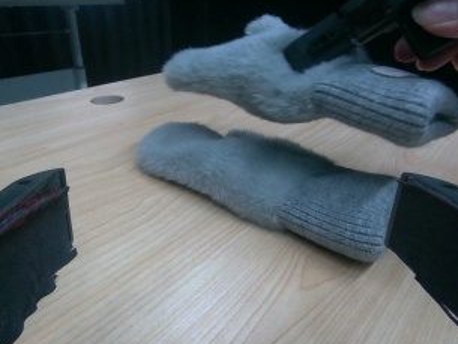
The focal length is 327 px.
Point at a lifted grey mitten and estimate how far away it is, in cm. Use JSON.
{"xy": [321, 84], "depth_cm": 20.3}
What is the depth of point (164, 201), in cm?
25.2
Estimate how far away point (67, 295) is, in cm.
17.3
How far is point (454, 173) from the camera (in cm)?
29.0
